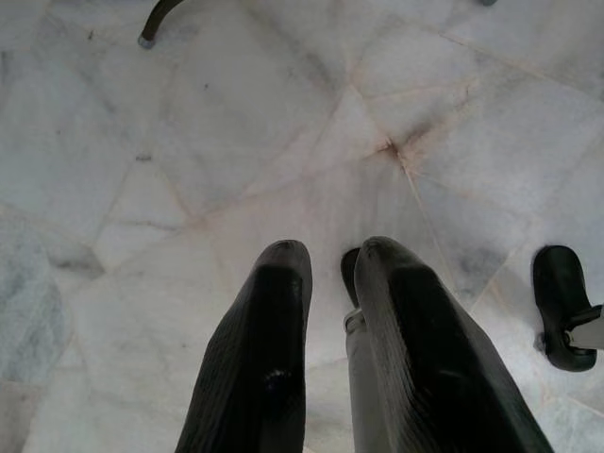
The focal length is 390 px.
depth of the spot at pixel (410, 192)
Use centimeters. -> About 65.9 centimeters.
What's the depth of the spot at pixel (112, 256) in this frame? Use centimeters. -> Estimated at 72.6 centimeters.
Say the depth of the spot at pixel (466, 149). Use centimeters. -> Its depth is about 65.3 centimeters.
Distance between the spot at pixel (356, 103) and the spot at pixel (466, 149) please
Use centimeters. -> It's about 20.4 centimeters.
